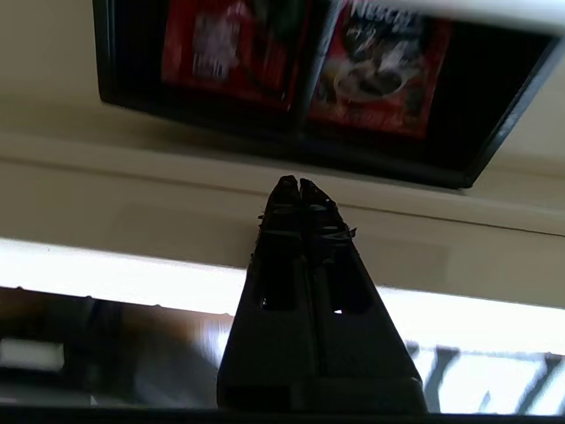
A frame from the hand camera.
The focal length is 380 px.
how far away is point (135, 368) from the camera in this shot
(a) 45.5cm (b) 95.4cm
(a) 45.5cm
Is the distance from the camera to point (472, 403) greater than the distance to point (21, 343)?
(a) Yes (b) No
(a) Yes
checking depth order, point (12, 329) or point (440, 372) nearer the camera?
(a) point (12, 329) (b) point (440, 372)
(a) point (12, 329)
